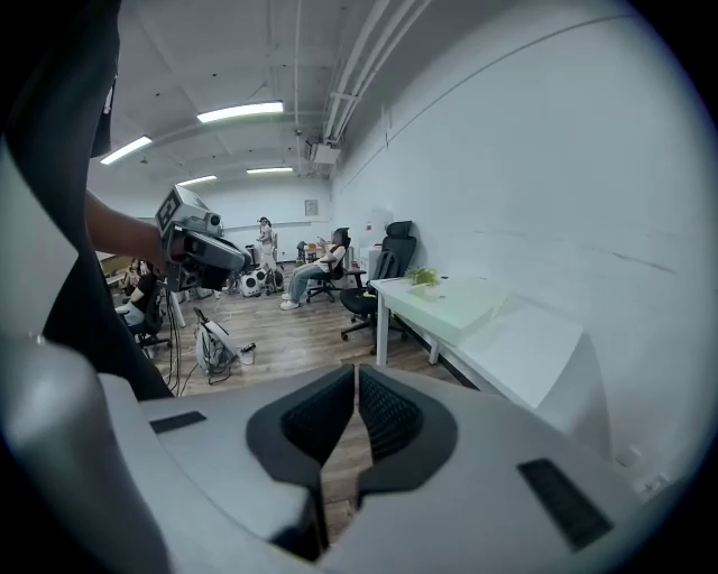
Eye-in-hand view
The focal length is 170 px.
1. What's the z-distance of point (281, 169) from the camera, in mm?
~3926 mm
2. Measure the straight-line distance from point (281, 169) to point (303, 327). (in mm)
~4472 mm
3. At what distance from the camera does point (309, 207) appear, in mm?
~5215 mm
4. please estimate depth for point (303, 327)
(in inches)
~75.0 in
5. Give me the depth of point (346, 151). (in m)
~3.441 m
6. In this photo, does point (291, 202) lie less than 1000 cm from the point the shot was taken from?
yes
